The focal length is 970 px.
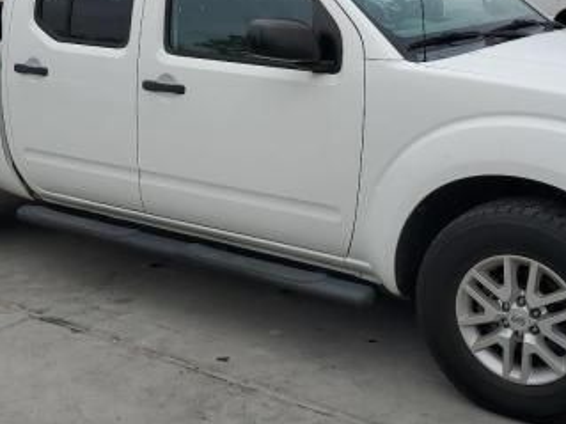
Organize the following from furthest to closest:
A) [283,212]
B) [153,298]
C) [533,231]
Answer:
[153,298]
[283,212]
[533,231]

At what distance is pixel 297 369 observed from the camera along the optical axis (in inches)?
158

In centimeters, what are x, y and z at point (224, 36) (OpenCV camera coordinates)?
(-25, -74, 408)

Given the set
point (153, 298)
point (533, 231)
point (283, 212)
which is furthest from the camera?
point (153, 298)

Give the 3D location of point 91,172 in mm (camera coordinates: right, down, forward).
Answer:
(-904, -186, 4628)

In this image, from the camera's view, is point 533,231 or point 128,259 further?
point 128,259

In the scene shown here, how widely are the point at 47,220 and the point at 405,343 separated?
6.20 ft

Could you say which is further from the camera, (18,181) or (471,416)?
(18,181)

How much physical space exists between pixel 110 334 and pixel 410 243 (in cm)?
151

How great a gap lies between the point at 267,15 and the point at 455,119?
101cm

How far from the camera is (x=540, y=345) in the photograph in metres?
3.37

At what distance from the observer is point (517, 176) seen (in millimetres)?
3278

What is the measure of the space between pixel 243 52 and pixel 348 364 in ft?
4.49

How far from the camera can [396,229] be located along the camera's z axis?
361 cm

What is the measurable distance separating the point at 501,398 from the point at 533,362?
17 centimetres

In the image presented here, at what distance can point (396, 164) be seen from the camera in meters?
3.57

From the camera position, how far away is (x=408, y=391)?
3.80 m

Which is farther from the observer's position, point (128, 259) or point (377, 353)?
point (128, 259)

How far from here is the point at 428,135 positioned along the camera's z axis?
349 centimetres

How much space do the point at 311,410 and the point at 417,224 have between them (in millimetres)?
802

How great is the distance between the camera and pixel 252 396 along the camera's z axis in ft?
12.4

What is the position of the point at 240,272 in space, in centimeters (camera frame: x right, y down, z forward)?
(-18, 25, 411)

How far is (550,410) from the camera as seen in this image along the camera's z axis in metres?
3.38
